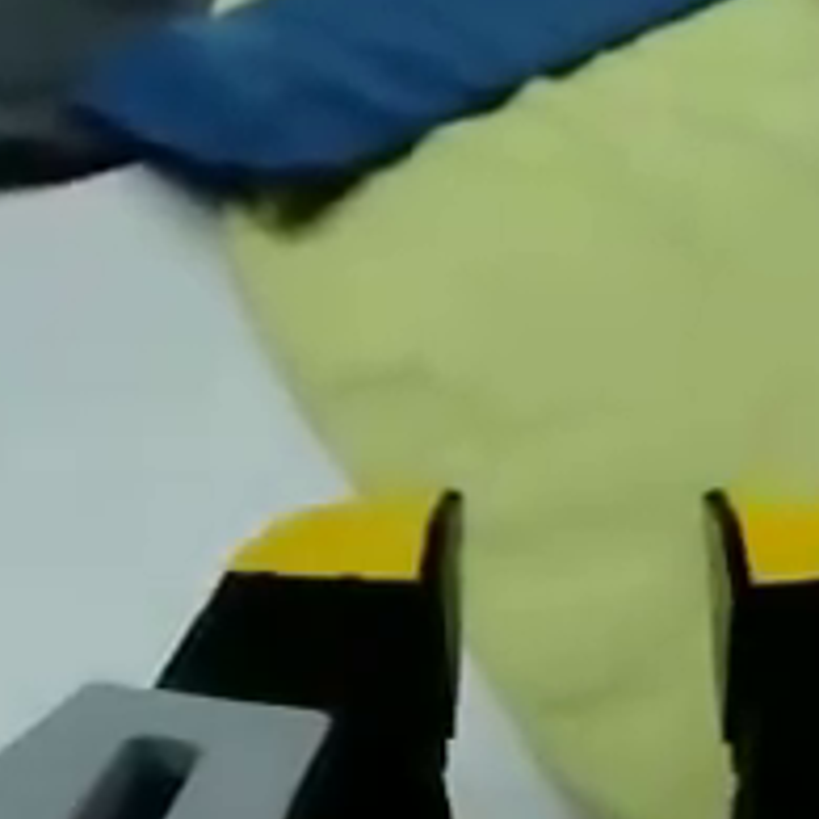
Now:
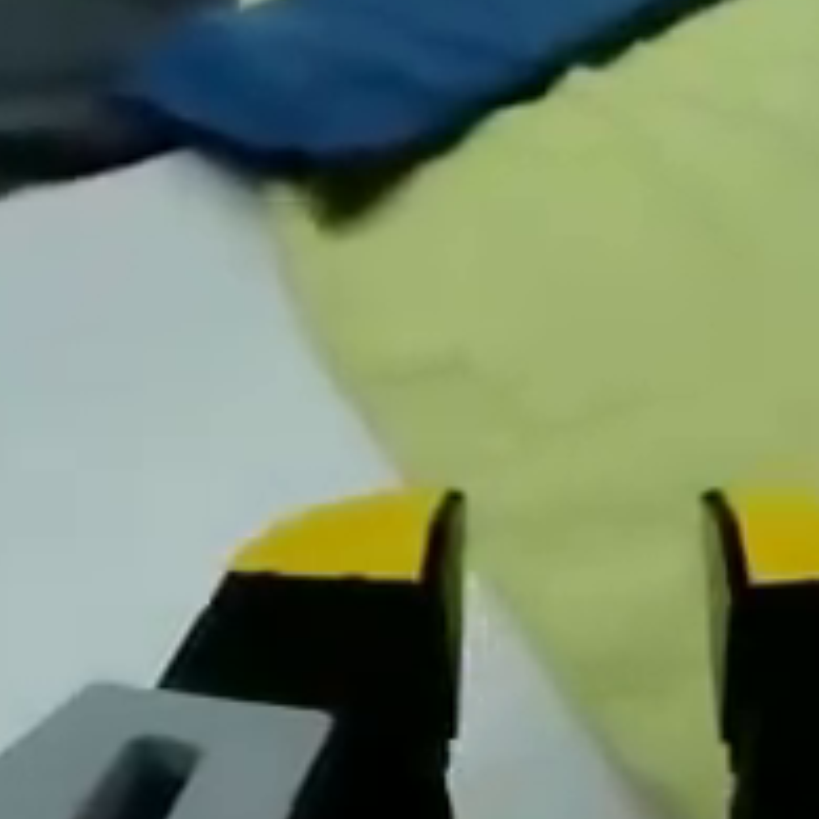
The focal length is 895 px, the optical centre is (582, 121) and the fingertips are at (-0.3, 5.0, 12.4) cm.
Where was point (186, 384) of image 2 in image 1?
[144, 389]
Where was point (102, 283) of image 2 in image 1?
[65, 288]
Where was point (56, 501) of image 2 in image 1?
[20, 504]
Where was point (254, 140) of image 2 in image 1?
[204, 154]
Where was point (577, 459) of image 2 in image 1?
[540, 468]
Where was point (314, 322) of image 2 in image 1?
[268, 332]
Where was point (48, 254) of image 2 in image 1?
[15, 259]
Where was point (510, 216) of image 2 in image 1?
[472, 225]
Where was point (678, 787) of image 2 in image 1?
[620, 802]
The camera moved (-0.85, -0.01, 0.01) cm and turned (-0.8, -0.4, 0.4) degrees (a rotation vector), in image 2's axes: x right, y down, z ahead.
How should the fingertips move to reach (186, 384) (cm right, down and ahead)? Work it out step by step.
In image 1: (144, 389)
Lens distortion: too large to triangulate
Depth by eye ~ 18.8 cm
Right of the camera ~ -9.2 cm
Down from the camera ~ 6.1 cm
Offset = (right, down, depth) - fingertips = (-9.2, 6.1, 18.8) - (-0.3, 5.0, 12.4) = (-8.9, 1.1, 6.4) cm
Between the fingers? no
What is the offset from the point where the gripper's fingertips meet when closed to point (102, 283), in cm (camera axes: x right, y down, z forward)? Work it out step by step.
In image 1: (65, 288)
Lens distortion: too large to triangulate
Depth by eye ~ 20.3 cm
Right of the camera ~ -12.3 cm
Down from the camera ~ 4.2 cm
Offset = (right, down, depth) - fingertips = (-12.3, 4.2, 20.3) - (-0.3, 5.0, 12.4) = (-12.0, -0.8, 7.9) cm
Between the fingers? no
